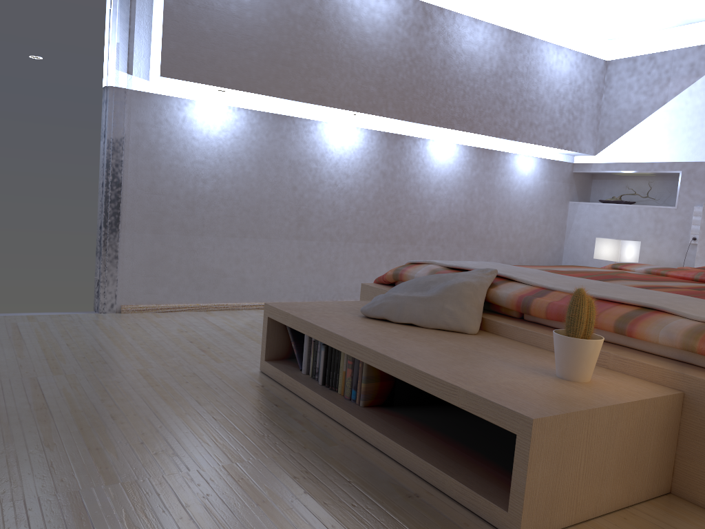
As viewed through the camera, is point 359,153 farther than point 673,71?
No

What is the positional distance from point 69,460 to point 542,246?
471 centimetres

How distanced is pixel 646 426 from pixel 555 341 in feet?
1.07

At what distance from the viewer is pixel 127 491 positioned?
60.5 inches

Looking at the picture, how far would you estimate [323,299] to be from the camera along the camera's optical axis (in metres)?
4.40

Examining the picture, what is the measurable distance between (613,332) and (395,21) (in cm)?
289

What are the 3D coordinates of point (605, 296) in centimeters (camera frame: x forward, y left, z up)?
(223, -92, -12)

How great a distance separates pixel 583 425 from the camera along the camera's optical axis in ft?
4.99

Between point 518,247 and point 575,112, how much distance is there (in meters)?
1.25

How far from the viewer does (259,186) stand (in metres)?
4.02

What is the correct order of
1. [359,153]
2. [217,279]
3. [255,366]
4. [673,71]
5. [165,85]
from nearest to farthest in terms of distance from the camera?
[255,366] → [165,85] → [217,279] → [359,153] → [673,71]

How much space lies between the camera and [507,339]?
7.58 feet

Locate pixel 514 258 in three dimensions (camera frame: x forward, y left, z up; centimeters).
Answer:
(541, -144, 5)

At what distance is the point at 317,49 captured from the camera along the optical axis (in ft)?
12.7

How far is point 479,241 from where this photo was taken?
5.16m

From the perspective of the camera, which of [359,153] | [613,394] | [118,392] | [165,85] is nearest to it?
[613,394]

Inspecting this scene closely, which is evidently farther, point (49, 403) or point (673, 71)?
point (673, 71)

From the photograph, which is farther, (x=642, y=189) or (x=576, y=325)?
(x=642, y=189)

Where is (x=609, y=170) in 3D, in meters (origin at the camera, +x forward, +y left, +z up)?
(5.36, -2.26, 0.83)

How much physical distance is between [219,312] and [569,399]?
2.72 meters

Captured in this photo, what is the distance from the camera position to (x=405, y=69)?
4.26 meters

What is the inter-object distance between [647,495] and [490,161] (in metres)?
3.72

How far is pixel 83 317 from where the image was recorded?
345cm
